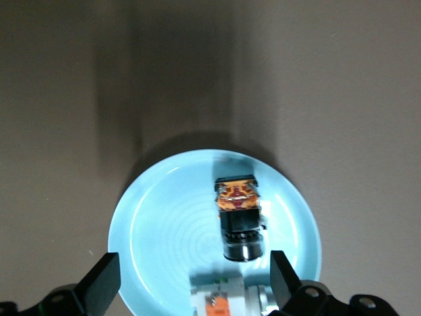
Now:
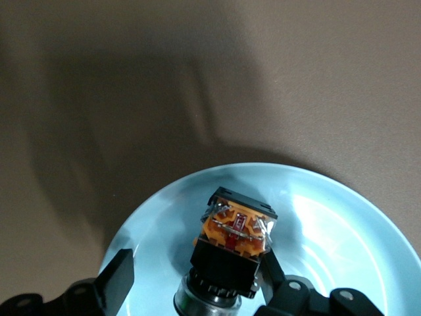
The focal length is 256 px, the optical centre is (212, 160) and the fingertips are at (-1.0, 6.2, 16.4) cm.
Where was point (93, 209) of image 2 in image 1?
[129, 153]
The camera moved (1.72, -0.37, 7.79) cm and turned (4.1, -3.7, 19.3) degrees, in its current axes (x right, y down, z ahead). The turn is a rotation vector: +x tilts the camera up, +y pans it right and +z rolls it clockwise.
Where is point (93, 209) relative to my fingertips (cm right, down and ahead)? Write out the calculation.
In image 1: (129, 153)
Lens distortion: small
Corrected for the turn = (129, 153) rotated by (-4.1, 3.7, -19.3) degrees = (152, 196)
Parallax in x = 152 - 93 = 59 px
Pixels from centre = 152 - 212 = -60 px
Depth = (focal length * move right - pixels from centre * move ahead) / parallax = (256 * 1.72 - (-60) * 7.79) / 59 = (440.32 - (-467.4)) / 59 = 907.72 / 59 = 15.4 cm
Right of the camera = (x - centre x) * depth / focal length = (93 - 212) * 15.4 / 256 = -7.2 cm
Down from the camera = (y - centre y) * depth / focal length = (209 - 160) * 15.4 / 256 = 2.9 cm
From the fingertips = (right, down, depth) - fingertips = (-7.2, 2.9, 15.4) - (-1.0, 6.2, 16.4) = (-6.2, -3.3, -1.0) cm
Is that point where the fingertips would close? no
